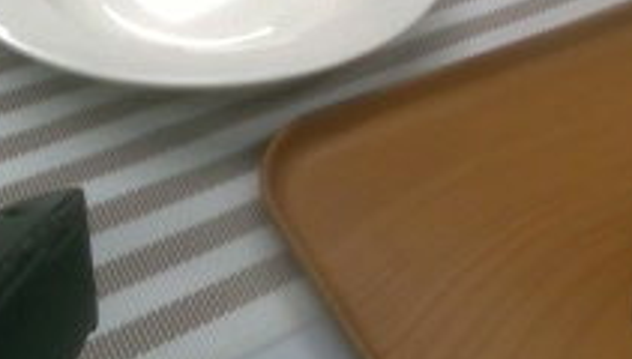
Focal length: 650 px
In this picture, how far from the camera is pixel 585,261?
8.6 in
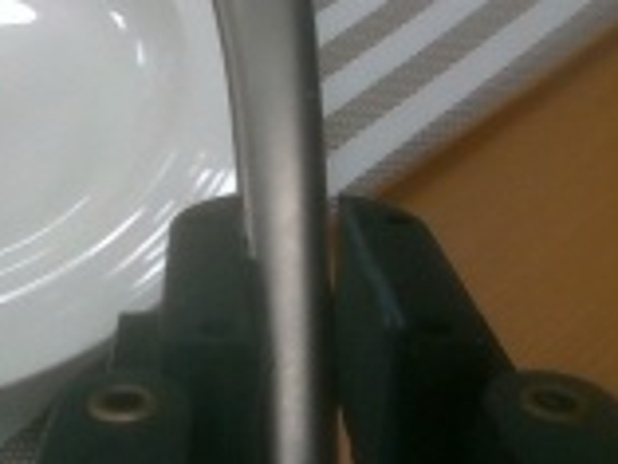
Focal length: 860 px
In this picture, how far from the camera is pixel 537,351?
9.3 in
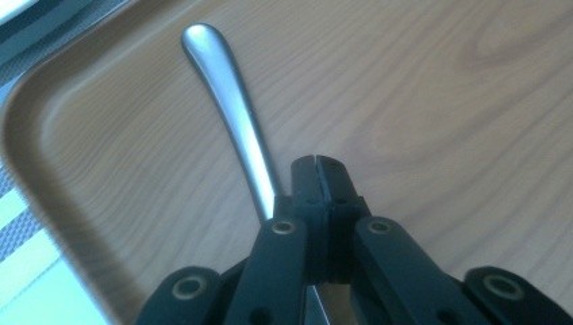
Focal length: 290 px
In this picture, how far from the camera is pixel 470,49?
5.3 in
